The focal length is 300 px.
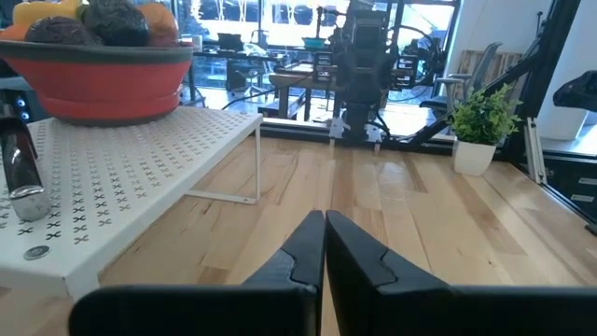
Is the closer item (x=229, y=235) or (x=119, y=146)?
(x=119, y=146)

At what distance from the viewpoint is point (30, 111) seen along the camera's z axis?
2739mm

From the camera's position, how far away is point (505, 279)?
1.104 feet

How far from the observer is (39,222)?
160mm

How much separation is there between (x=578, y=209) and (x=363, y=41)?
0.465 meters

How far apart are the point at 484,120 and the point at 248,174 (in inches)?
17.72

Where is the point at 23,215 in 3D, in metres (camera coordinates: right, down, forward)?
(-0.143, 0.023, 0.154)

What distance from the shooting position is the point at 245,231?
0.390 meters

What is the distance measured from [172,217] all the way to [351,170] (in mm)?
338

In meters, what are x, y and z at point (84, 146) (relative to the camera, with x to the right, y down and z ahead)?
(-0.193, -0.022, 0.267)

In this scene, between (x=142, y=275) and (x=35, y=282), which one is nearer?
(x=35, y=282)

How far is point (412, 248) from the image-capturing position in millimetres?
380

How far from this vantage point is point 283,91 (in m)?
2.043

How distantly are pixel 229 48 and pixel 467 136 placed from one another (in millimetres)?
3866

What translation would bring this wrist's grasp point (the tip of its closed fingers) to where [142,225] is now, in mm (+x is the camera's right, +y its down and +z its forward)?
(-103, 13, 67)

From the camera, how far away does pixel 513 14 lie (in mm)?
3546

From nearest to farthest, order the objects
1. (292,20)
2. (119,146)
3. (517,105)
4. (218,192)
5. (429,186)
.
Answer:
(119,146)
(218,192)
(429,186)
(517,105)
(292,20)

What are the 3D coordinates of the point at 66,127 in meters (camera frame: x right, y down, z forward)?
(-0.242, -0.045, 0.309)

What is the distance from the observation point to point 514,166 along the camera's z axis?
0.677 metres

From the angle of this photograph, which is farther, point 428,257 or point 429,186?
point 429,186

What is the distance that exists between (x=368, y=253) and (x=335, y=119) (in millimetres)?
715

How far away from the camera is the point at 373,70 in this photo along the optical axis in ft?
1.758

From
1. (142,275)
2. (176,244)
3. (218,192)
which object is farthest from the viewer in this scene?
(218,192)

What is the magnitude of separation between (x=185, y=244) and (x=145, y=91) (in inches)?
7.02

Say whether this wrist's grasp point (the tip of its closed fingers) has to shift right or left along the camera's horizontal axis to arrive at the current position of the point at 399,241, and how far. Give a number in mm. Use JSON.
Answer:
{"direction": "right", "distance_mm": 119}

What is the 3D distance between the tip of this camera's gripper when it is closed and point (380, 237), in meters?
0.310

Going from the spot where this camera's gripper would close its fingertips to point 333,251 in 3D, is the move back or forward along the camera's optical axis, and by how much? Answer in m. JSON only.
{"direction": "back", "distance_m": 0.022}
